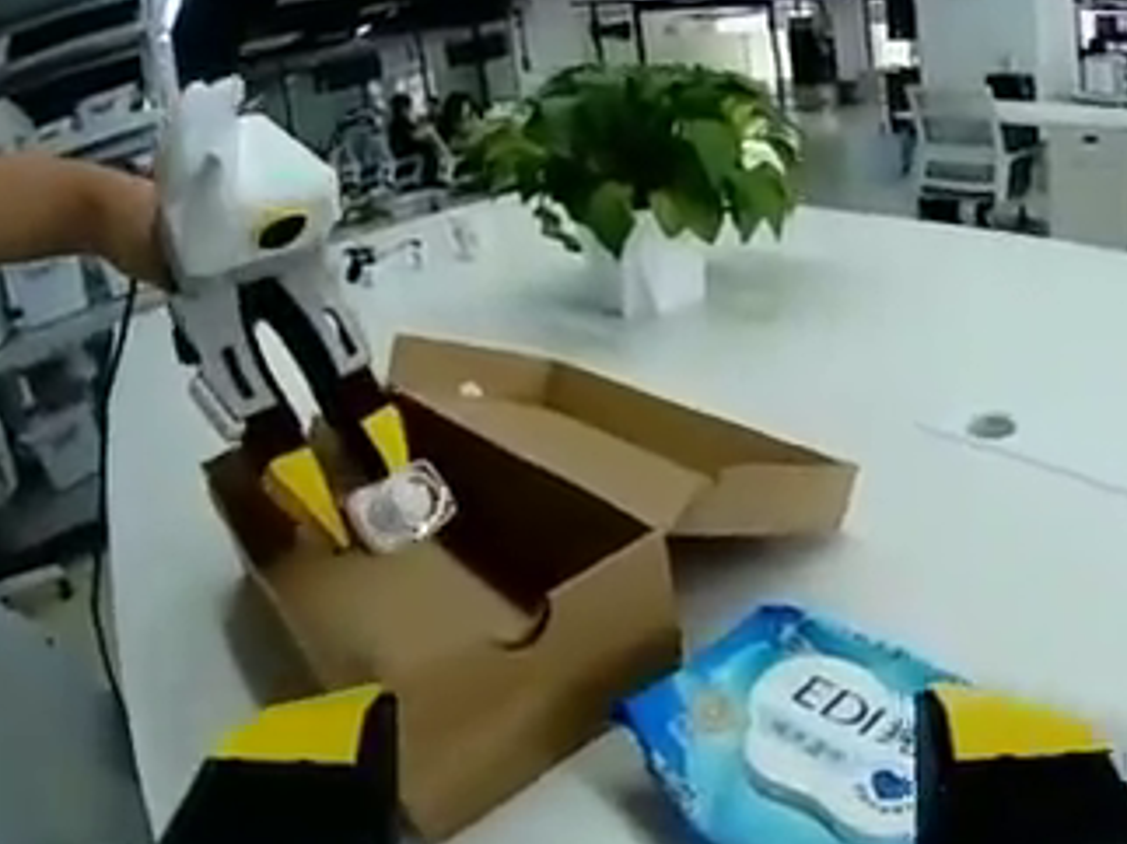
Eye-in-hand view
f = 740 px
Query: Is the potted plant seen at (631,162) more than 0.18 metres wide, edge to edge? Return JSON.
Result: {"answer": true}
Query: Let me know the depth of the box seen at (568,625). Measure in m. Return JSON.
Result: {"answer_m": 0.283}
